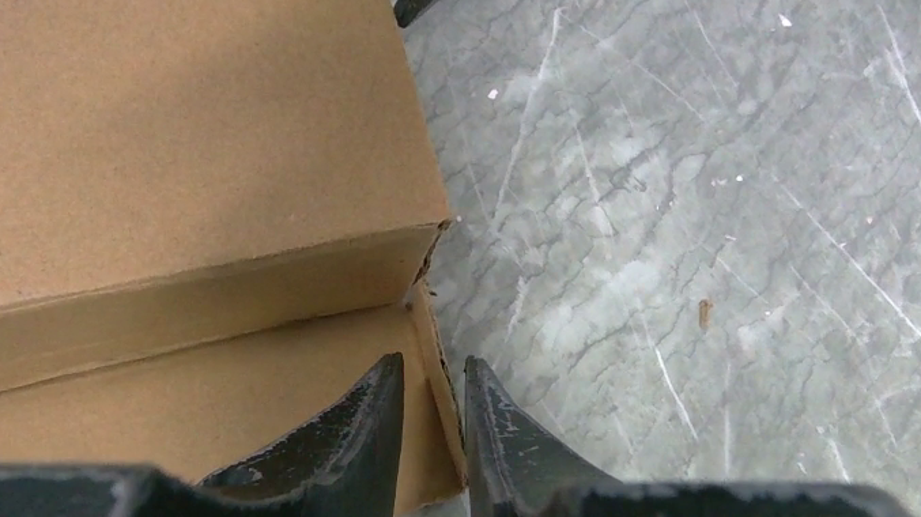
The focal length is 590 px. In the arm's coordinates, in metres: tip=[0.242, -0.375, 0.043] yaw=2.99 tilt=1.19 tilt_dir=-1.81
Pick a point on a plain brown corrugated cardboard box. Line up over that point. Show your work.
Plain brown corrugated cardboard box: pixel (165, 188)
Spot straight below the gripper: (420, 380)
Gap right in the picture ≈ -0.060 m
Gap up in the picture ≈ 0.025 m
Picture right, in the arm's axes = (cos(yaw), sin(yaw)) = (cos(2.99), sin(2.99)) = (-0.989, 0.151)
Picture up, in the arm's axes = (-sin(yaw), cos(yaw)) = (-0.151, -0.989)
Move = gap right × picture right + gap up × picture up = -0.060 × (-0.989, 0.151) + 0.025 × (-0.151, -0.989) = (0.056, -0.034) m
Goal = tip + move = (0.242, -0.375) + (0.056, -0.034) = (0.298, -0.409) m
Distance to move = √(0.056² + (-0.034)²) = 0.066 m
Lined up already (within 0.02 m)? 0.066 ≥ 0.02, so no
